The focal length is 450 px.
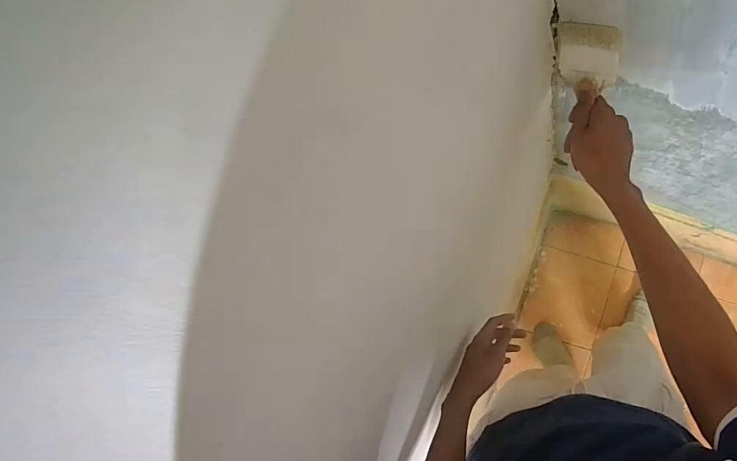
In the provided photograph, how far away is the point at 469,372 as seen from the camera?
58.4 centimetres

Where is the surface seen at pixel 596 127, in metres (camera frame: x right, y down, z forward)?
(0.246, -0.119, 0.448)

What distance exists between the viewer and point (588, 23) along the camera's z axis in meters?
0.432

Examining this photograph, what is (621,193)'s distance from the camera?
1.395 feet

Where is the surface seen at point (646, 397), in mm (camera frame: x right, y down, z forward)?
(390, 243, 530)

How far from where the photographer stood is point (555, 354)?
131.9cm

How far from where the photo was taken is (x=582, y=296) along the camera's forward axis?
136.2cm

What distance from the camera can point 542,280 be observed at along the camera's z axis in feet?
4.694

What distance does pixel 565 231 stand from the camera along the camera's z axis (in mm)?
1433

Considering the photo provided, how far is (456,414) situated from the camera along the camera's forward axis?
549mm

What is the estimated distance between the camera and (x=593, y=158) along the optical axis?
45.0cm
